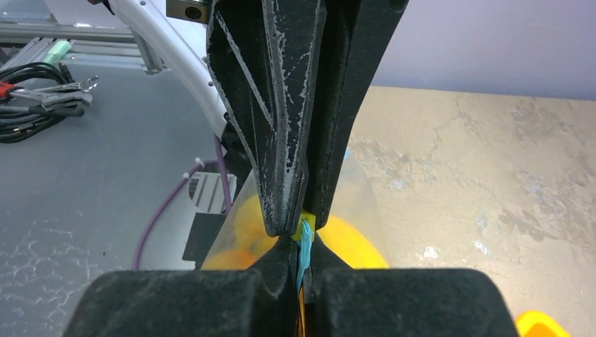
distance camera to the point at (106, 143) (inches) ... 18.8
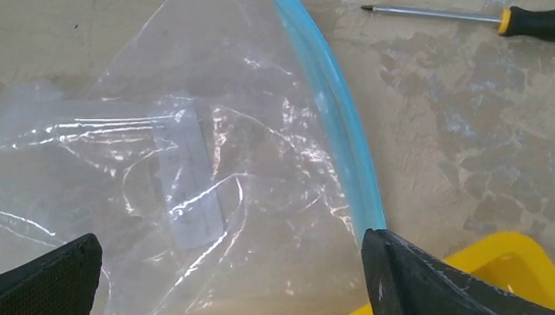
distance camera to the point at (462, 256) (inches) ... 9.5
